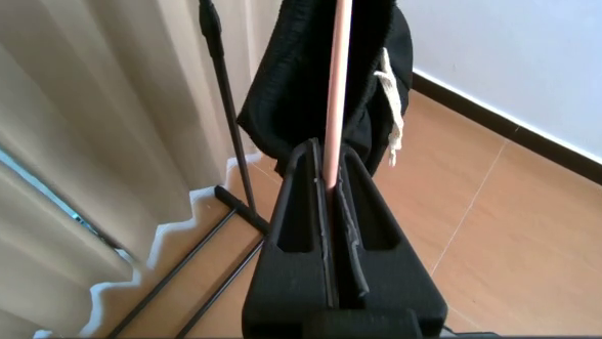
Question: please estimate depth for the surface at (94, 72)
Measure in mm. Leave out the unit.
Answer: 640

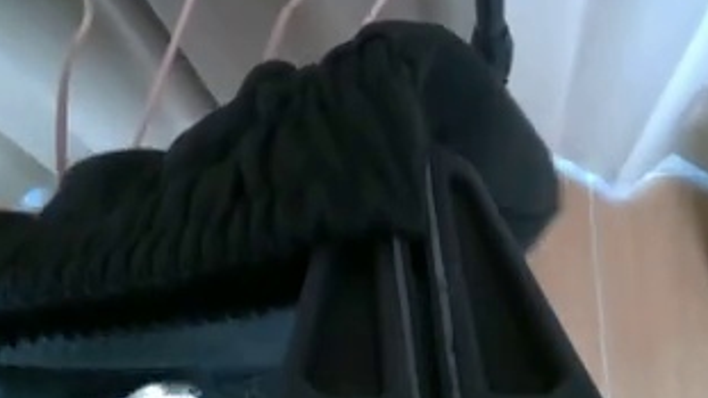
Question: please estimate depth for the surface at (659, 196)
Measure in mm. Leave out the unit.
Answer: 1298

